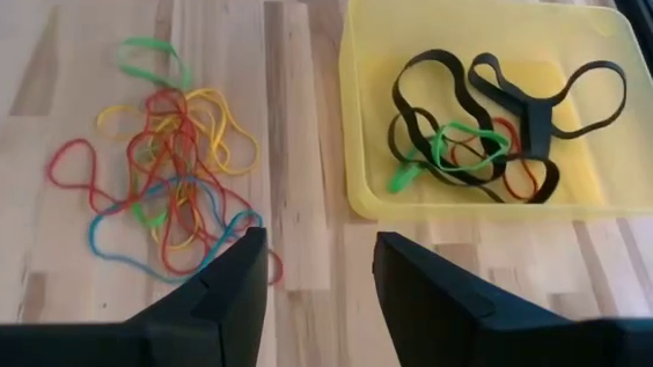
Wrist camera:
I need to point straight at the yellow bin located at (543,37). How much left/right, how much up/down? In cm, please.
23.4 centimetres to the right / 5.6 centimetres up
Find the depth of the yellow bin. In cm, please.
35.8 centimetres
